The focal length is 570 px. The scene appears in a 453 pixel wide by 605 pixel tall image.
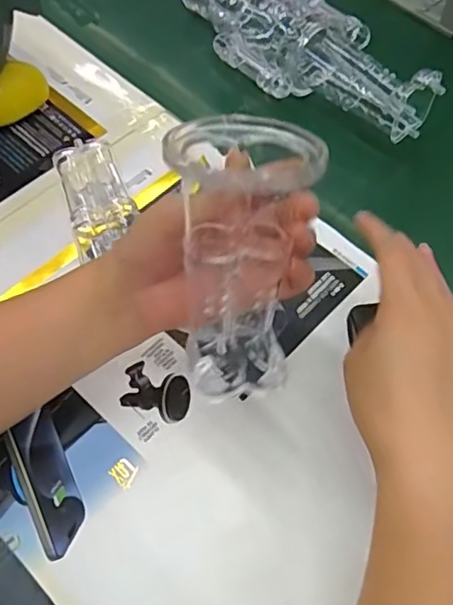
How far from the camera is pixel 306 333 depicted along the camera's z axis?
17.04 inches

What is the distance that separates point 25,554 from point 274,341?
0.212 metres

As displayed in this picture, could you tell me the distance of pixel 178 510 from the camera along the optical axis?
37.1 cm

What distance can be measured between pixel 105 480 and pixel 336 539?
15.8cm

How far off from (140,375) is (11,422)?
9.4 centimetres

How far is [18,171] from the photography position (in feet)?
1.696

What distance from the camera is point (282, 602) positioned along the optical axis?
1.126 feet

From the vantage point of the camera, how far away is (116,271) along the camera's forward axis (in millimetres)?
327

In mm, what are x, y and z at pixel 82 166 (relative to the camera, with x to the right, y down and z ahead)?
(-113, -107, 465)

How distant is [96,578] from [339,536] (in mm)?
157

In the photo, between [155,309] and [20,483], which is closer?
[155,309]

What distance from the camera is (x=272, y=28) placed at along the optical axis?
558mm

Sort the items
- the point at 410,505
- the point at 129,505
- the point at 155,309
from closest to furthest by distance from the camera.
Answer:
the point at 410,505 < the point at 155,309 < the point at 129,505

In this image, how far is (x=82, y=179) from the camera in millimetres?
470

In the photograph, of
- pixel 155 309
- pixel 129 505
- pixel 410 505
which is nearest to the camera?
pixel 410 505

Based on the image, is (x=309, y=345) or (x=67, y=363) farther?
(x=309, y=345)

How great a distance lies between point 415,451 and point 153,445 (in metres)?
0.187

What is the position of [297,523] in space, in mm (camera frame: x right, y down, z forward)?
(47, 146, 365)

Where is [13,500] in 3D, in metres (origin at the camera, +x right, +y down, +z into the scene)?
(-0.140, 0.131, 0.373)

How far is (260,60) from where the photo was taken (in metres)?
0.558

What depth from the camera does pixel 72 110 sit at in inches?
22.14

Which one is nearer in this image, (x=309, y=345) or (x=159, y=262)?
(x=159, y=262)

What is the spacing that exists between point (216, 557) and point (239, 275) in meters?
0.184
